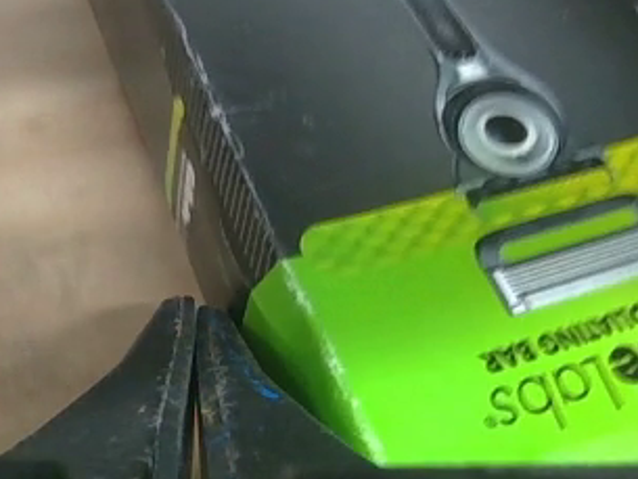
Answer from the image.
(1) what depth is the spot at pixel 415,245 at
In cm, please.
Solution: 13 cm.
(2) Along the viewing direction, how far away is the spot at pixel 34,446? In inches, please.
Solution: 3 in.
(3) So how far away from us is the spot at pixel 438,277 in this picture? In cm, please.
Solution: 13 cm.
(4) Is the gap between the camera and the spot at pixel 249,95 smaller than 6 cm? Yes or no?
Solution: No.
